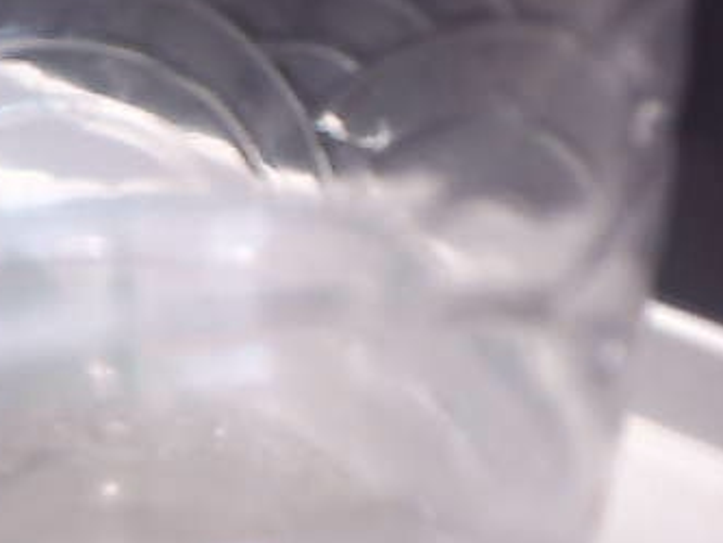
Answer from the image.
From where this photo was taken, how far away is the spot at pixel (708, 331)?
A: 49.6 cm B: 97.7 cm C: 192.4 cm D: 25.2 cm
A: 49.6 cm
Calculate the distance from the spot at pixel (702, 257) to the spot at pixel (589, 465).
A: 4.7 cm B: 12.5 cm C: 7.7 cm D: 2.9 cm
B: 12.5 cm
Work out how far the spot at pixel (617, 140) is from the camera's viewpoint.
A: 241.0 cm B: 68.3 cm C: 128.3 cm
B: 68.3 cm
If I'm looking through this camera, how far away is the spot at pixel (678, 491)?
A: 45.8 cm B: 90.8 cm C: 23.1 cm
A: 45.8 cm
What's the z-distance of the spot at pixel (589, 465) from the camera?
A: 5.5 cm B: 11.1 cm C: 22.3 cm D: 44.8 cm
D: 44.8 cm
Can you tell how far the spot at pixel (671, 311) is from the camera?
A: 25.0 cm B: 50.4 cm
B: 50.4 cm
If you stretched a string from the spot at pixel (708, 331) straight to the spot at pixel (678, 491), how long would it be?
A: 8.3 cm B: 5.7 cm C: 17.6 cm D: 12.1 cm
A: 8.3 cm
